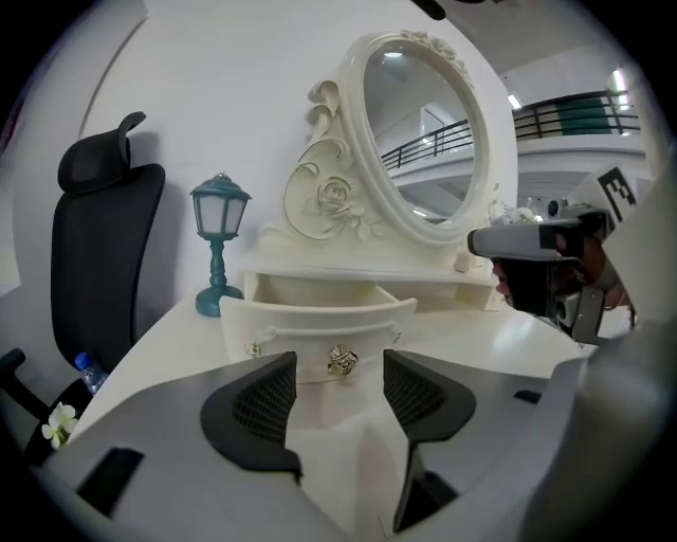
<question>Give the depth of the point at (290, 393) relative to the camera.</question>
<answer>75mm.</answer>
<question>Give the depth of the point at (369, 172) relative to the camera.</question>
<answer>261mm.</answer>
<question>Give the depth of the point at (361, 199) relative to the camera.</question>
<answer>286mm.</answer>
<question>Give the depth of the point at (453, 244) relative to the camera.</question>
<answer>378mm.</answer>
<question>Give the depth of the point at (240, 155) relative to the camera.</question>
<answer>235mm.</answer>
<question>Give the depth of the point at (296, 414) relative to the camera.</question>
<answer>100mm.</answer>
